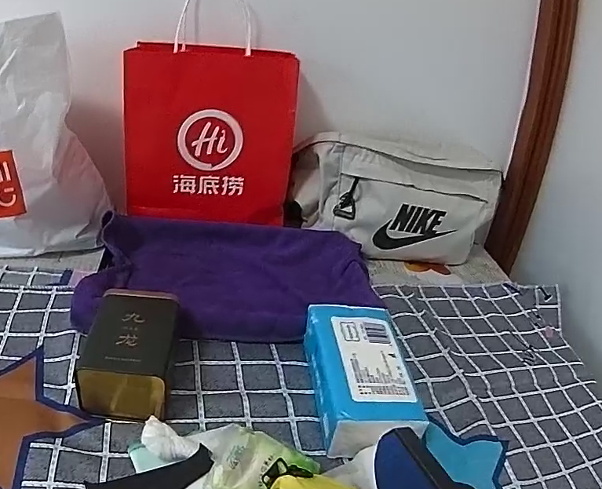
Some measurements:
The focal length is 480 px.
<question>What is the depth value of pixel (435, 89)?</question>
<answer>about 80.6 cm</answer>
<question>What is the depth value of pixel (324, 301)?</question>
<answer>about 61.3 cm</answer>
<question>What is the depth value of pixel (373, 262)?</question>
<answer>about 74.4 cm</answer>
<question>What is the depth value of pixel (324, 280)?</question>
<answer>about 65.3 cm</answer>
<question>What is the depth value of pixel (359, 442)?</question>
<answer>about 40.0 cm</answer>
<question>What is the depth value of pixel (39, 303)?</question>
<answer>about 50.6 cm</answer>
